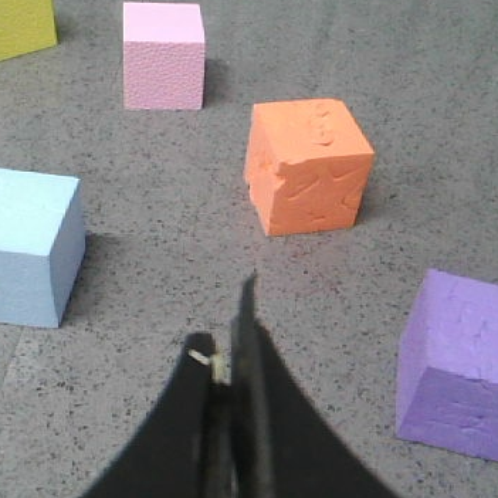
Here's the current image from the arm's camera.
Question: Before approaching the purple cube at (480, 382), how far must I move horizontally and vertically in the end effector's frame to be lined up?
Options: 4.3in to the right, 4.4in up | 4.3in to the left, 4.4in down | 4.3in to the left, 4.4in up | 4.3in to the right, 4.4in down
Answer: 4.3in to the right, 4.4in down

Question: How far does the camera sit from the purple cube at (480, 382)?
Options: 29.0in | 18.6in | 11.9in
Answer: 11.9in

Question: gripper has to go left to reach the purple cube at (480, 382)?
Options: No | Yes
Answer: No

